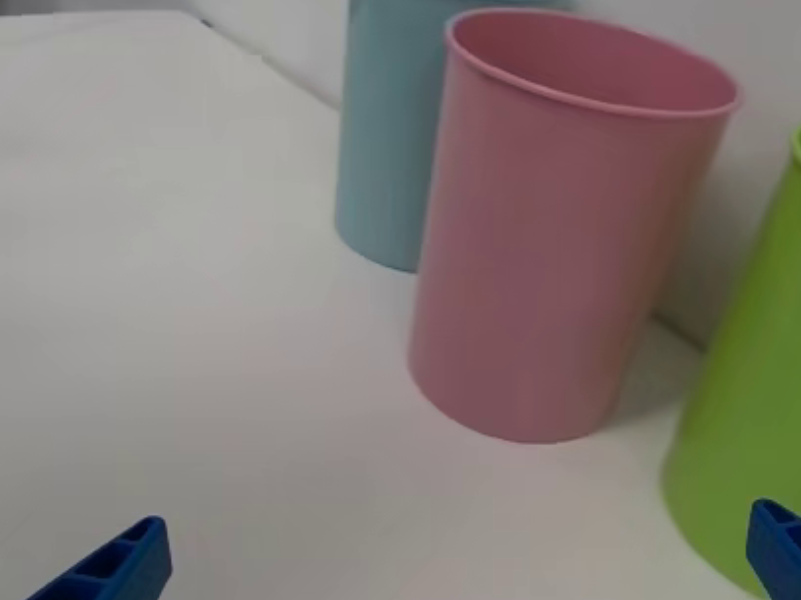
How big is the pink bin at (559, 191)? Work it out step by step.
Real span ≈ 26.6 cm
Edges: (448, 414), (609, 25)
Span in the image = √((609 − 448)² + (414 − 25)²) = 421 px
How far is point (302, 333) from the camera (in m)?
0.54
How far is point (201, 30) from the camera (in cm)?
101.2
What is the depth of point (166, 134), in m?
0.75
